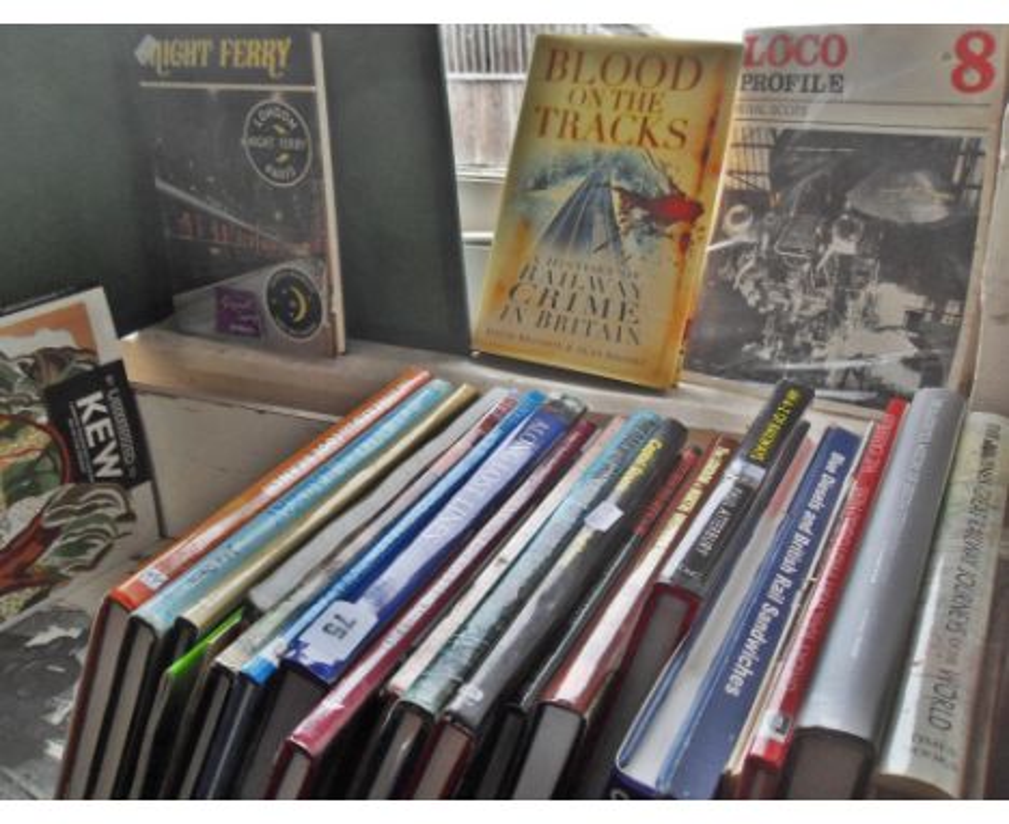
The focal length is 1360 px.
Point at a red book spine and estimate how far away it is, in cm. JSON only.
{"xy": [813, 620], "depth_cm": 66.8}
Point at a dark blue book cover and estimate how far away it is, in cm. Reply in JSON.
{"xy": [759, 626], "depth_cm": 67.9}
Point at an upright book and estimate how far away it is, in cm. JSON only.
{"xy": [876, 609], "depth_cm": 65.5}
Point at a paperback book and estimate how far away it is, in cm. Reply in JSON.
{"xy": [246, 182], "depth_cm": 100.8}
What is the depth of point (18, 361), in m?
0.94
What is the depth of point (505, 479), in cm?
80.8
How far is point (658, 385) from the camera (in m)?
0.92
